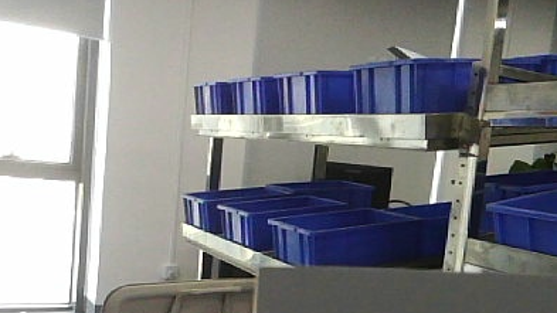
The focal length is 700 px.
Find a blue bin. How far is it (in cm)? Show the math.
Location: (356, 235)
Edge pixels: (275, 237), (418, 237)
Size in pixels = 418 - 275 = 143 px
True size ≈ 52.0 cm
Depth = focal length · true size / size in pixels = 700 · 52.0 / 143 = 254.5 cm
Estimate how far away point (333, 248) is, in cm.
241.9
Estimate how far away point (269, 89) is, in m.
2.667
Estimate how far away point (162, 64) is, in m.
4.057
